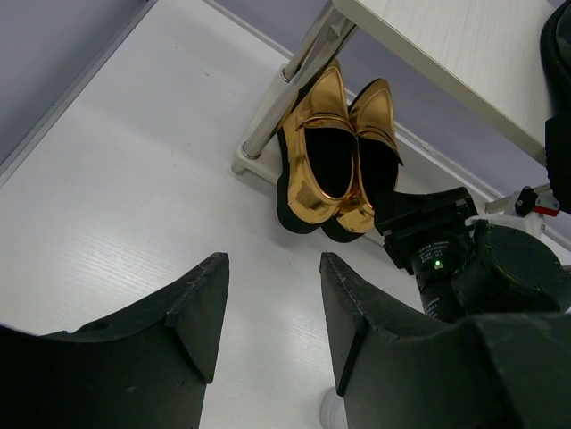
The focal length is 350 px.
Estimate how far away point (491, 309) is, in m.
0.246
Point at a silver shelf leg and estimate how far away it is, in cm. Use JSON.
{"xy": [327, 35], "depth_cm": 28.3}
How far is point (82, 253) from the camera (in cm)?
44.0
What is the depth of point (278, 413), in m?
0.484
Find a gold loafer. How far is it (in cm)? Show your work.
Pixel: (316, 138)
Endpoints: (280, 146), (354, 147)
Apparent span = √((354 - 280)² + (147 - 146)²) = 74 px
True span ≈ 10.5 cm
Distance = focal length · true span / apparent span = 350 · 10.5 / 74 = 49.7 cm
